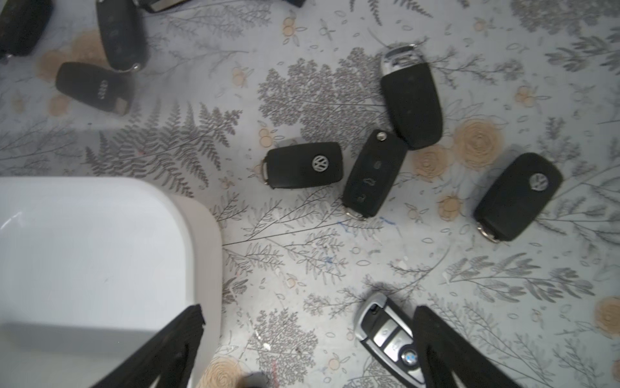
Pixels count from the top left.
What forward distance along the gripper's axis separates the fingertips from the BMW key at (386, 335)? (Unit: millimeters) ~42 millimeters
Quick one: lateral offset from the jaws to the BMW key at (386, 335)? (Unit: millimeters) 60 millimeters right
